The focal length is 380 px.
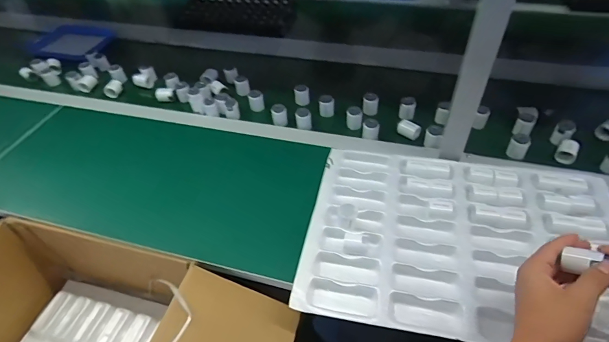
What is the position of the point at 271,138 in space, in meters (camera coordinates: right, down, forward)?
(-0.069, -0.067, 0.773)

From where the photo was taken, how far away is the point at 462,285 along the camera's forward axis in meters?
0.510

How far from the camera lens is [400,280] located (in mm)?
521

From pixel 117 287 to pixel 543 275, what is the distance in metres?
0.711

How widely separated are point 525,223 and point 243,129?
53.7 centimetres

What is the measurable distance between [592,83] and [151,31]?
3.841ft

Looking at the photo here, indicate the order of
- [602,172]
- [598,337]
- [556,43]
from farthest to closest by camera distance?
[556,43]
[602,172]
[598,337]

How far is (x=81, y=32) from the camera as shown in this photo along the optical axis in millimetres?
1124

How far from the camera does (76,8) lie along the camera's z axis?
1693 millimetres

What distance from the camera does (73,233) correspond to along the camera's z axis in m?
0.600

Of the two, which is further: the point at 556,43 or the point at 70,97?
the point at 556,43

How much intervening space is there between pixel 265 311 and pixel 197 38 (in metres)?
0.870

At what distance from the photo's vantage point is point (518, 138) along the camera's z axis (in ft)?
2.224

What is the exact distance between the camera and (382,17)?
4.302 ft

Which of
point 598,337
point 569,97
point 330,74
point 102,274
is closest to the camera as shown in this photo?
point 598,337

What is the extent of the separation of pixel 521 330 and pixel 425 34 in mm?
1181

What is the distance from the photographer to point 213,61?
112.5 centimetres

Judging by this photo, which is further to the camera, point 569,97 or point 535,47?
point 535,47

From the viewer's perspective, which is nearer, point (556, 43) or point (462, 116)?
point (462, 116)

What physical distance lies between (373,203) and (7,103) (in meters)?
0.913

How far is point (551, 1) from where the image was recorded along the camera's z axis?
107.8cm

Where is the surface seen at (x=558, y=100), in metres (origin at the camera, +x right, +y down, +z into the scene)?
(0.583, -0.162, 0.862)

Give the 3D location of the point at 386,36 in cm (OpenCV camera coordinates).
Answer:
(30.1, -49.4, 137.9)
